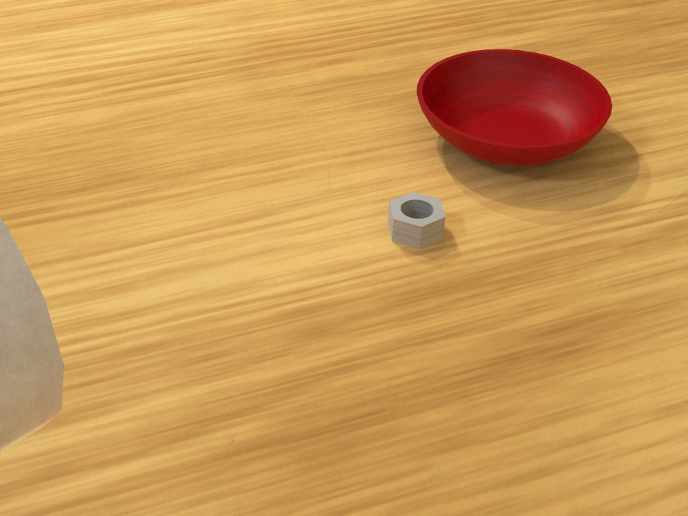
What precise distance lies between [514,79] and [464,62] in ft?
0.104

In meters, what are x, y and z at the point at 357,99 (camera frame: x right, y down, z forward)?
(0.008, -0.091, 0.715)

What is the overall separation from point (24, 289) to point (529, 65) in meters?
0.466

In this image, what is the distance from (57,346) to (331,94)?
0.434 metres

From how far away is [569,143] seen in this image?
632 mm

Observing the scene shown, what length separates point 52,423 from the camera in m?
0.502

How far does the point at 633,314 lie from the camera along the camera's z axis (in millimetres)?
569

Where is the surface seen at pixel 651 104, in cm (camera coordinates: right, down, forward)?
(17.9, -8.9, 72.0)

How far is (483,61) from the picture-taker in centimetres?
70.8

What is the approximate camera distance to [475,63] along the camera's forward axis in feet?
2.321

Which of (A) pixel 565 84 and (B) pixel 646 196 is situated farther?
(A) pixel 565 84

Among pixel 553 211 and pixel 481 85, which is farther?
pixel 481 85

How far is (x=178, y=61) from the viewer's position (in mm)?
744

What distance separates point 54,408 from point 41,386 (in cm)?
1.4

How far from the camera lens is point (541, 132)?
68.5cm

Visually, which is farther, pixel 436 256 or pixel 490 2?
pixel 490 2

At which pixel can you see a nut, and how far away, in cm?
(416, 220), 59.9 cm

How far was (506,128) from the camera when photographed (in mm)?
687
